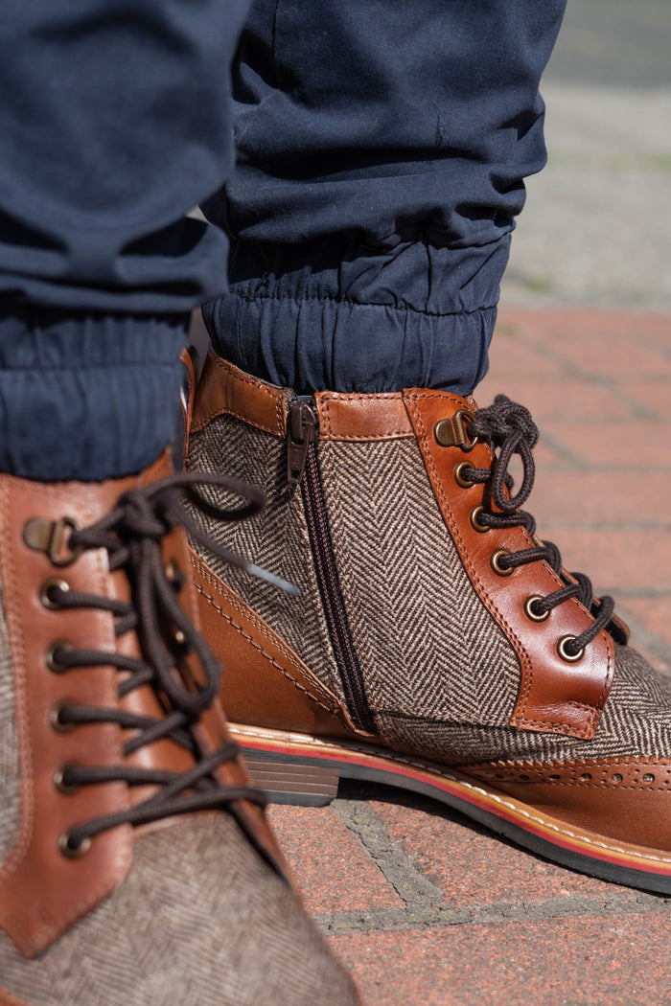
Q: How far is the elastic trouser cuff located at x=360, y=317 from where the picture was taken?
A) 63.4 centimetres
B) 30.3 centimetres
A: A
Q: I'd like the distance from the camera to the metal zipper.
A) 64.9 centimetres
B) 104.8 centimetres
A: A
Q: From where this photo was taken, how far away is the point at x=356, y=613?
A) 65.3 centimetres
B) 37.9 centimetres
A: A
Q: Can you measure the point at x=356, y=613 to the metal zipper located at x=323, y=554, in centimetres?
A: 2.8 centimetres
